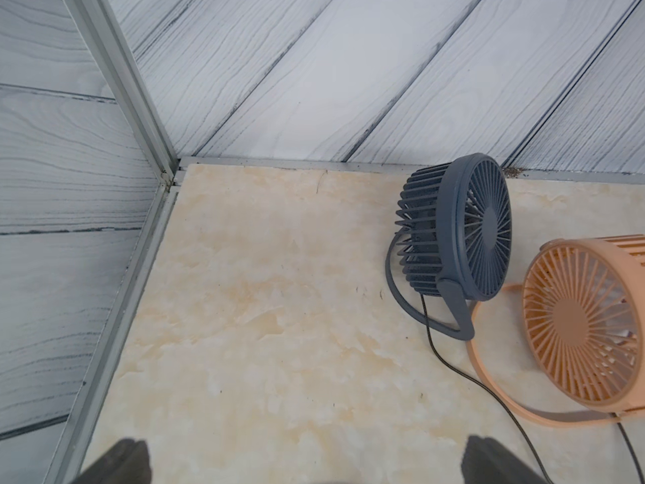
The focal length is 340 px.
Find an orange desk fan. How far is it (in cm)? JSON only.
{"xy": [623, 337], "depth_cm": 22.9}
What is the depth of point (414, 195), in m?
0.314
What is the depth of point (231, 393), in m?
0.335
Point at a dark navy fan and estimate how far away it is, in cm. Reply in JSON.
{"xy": [453, 237], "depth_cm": 27.9}
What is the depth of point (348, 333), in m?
0.359
